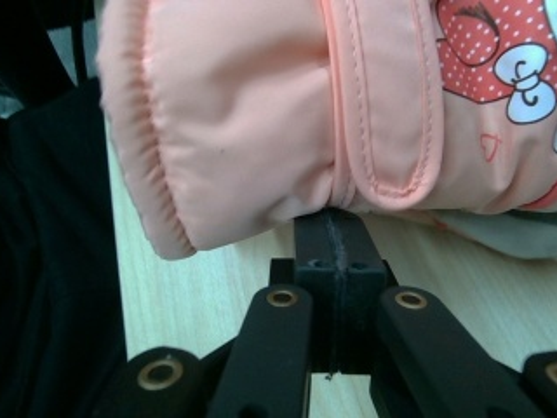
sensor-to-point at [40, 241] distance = 26.8 cm
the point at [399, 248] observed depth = 15.1 cm
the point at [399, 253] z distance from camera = 15.0 cm
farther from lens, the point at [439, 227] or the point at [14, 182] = the point at [14, 182]
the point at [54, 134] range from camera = 31.1 cm
